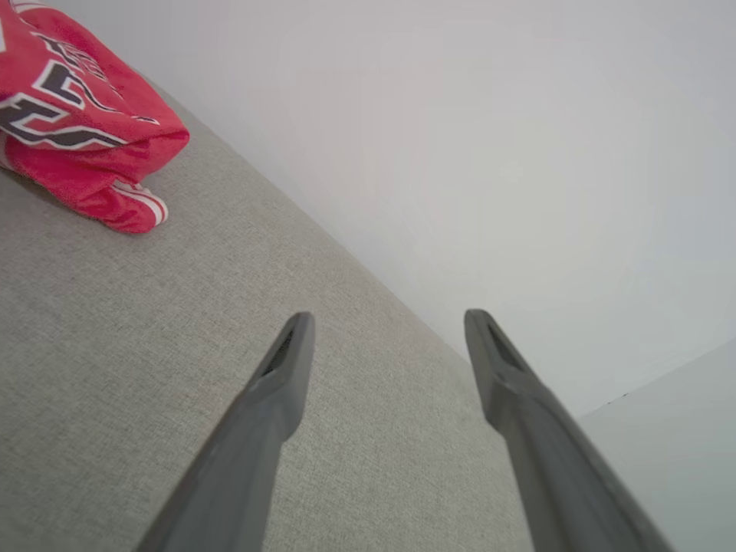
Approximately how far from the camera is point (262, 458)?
6.9 centimetres

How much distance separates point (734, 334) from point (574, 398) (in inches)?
12.52

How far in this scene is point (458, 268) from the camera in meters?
0.64

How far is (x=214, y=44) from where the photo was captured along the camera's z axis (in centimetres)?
50.2

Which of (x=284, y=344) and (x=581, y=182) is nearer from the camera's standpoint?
(x=284, y=344)

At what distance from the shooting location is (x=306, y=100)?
0.53 metres

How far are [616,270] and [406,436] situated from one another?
51.6cm

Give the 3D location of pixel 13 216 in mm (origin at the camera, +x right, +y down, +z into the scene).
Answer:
(-189, -32, 203)

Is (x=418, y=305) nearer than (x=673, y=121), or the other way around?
(x=673, y=121)

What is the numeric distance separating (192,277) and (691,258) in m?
0.73

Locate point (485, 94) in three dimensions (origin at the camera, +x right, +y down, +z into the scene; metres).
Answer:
(0.160, -0.247, 0.496)

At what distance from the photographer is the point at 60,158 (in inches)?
8.03

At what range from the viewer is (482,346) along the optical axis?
8.7 centimetres

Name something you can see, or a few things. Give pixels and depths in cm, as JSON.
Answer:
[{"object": "garment", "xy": [48, 99], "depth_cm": 17.4}]

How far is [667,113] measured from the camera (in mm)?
481

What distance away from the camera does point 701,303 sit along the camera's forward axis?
0.62m

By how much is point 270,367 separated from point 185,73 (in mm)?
580

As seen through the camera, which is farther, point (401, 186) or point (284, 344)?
point (401, 186)
